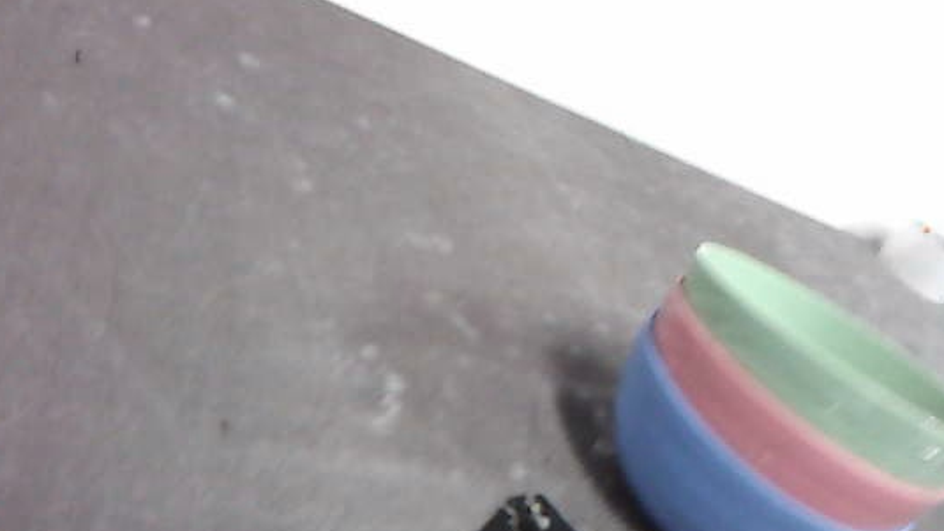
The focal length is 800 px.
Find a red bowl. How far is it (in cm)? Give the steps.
Location: (770, 438)
Endpoints: (654, 329), (910, 521)
Span in pixels = √((910 - 654)² + (521 - 329)²) = 320 px
True span ≈ 12.7 cm
Distance = focal length × true span / span in pixels = 800 × 12.7 / 320 = 31.8 cm
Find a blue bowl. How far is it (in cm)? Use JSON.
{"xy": [708, 500], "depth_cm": 32.6}
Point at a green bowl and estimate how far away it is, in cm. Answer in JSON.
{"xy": [821, 360], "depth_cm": 29.2}
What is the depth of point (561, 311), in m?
0.508
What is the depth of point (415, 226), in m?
0.492
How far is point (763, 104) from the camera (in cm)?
92.9
